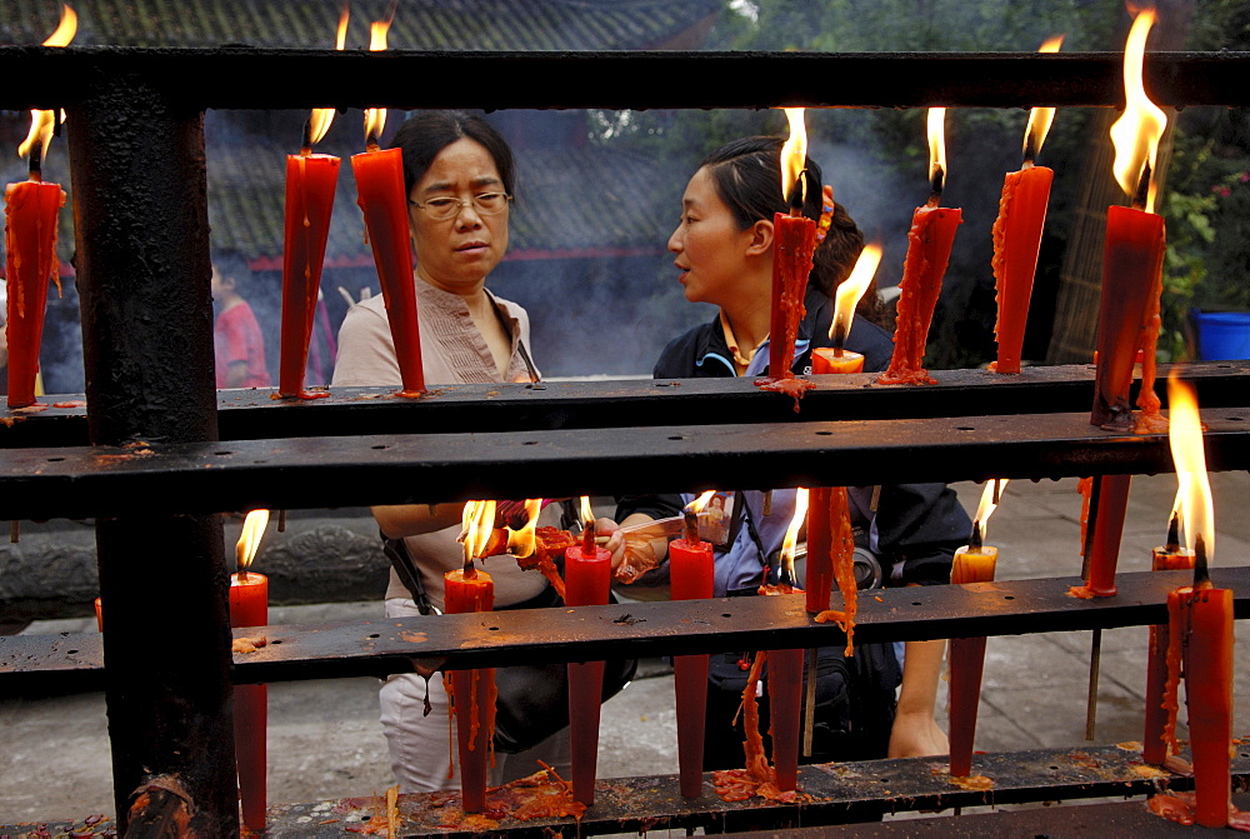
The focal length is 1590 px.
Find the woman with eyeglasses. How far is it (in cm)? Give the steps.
Position in the image: (449, 351)
Edge pixels: (439, 787), (449, 111)
Apparent size = sqrt((449 - 439)^2 + (787 - 111)^2) = 676 px
True size ≈ 89.1 cm
Distance from the camera = focal length * true size / apparent size = 1590 * 89.1 / 676 = 209.6 cm
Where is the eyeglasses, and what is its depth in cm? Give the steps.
Position in the image: (460, 204)
Edge pixels: (409, 203), (511, 199)
Apparent size = sqrt((511 - 409)^2 + (203 - 199)^2) = 102 px
True size ≈ 13.5 cm
Distance from the camera = focal length * true size / apparent size = 1590 * 13.5 / 102 = 210.4 cm
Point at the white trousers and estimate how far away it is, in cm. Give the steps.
Position in the image: (436, 732)
Edge pixels: (379, 694), (566, 779)
Apparent size = sqrt((566 - 379)^2 + (779 - 694)^2) = 205 px
True size ≈ 26.1 cm
Distance from the camera = focal length * true size / apparent size = 1590 * 26.1 / 205 = 202.4 cm
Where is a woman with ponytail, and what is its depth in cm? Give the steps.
Position in the image: (754, 538)
Edge pixels: (734, 143), (864, 758)
Apparent size = sqrt((864 - 734)^2 + (758 - 143)^2) = 629 px
True size ≈ 78.7 cm
Distance from the camera = focal length * true size / apparent size = 1590 * 78.7 / 629 = 198.9 cm
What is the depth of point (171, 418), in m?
1.281
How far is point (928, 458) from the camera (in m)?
1.277
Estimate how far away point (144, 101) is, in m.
1.247
